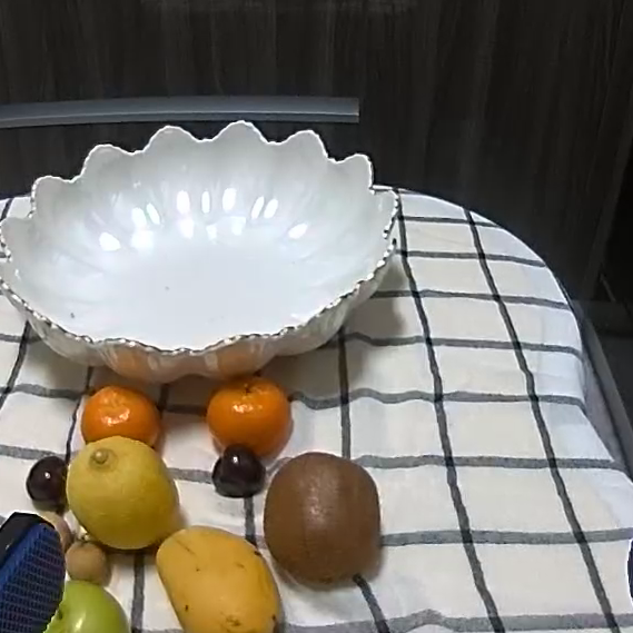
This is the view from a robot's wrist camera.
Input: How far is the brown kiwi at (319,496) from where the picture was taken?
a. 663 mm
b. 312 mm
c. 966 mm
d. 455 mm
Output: b. 312 mm
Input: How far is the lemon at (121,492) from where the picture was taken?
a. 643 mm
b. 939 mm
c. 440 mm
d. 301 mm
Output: d. 301 mm
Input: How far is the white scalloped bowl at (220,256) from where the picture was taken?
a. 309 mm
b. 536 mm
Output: b. 536 mm
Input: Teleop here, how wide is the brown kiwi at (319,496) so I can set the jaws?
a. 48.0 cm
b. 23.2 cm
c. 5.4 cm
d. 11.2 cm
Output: c. 5.4 cm
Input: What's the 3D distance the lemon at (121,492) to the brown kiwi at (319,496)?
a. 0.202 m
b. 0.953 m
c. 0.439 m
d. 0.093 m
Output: d. 0.093 m
